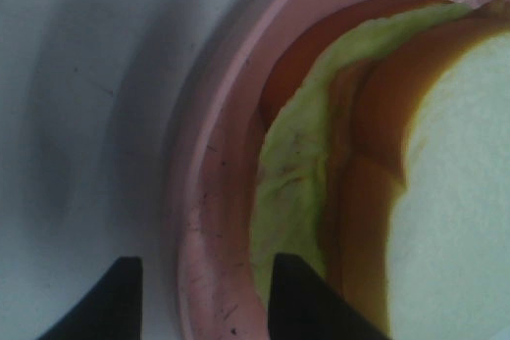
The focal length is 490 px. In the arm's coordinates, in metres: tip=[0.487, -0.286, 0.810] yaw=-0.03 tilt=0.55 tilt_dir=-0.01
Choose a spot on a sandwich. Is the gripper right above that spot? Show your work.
Sandwich: at (443, 193)
Going straight down, the gripper lands at: (124, 213)
Offset right in the image ≈ 0.089 m
Offset up in the image ≈ 0.008 m
Image right, in the arm's axes = (cos(yaw), sin(yaw)) = (cos(-0.03), sin(-0.03)) = (1.000, -0.030)
Image up, in the arm's axes = (-sin(yaw), cos(yaw)) = (0.030, 1.000)
Move = offset right * image right + offset up * image up = 0.089 * (1.000, -0.030) + 0.008 * (0.030, 1.000) = (0.089, 0.005) m
Goal = tip + move = (0.487, -0.286) + (0.089, 0.005) = (0.576, -0.281) m
Length of the move = sqrt(0.089^2 + 0.005^2) = 0.089 m
Lined up (within 0.02 m)? 0.089 >= 0.02, so no
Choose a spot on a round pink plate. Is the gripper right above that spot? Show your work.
Round pink plate: at (207, 193)
Going straight down, the gripper lands at: (124, 213)
Offset right in the image ≈ 0.027 m
Offset up in the image ≈ 0.004 m
Image right, in the arm's axes = (cos(yaw), sin(yaw)) = (cos(-0.03), sin(-0.03)) = (1.000, -0.030)
Image up, in the arm's axes = (-sin(yaw), cos(yaw)) = (0.030, 1.000)
Move = offset right * image right + offset up * image up = 0.027 * (1.000, -0.030) + 0.004 * (0.030, 1.000) = (0.027, 0.003) m
Goal = tip + move = (0.487, -0.286) + (0.027, 0.003) = (0.514, -0.283) m
Length of the move = sqrt(0.027^2 + 0.003^2) = 0.027 m
Lined up (within 0.02 m)? 0.027 >= 0.02, so no
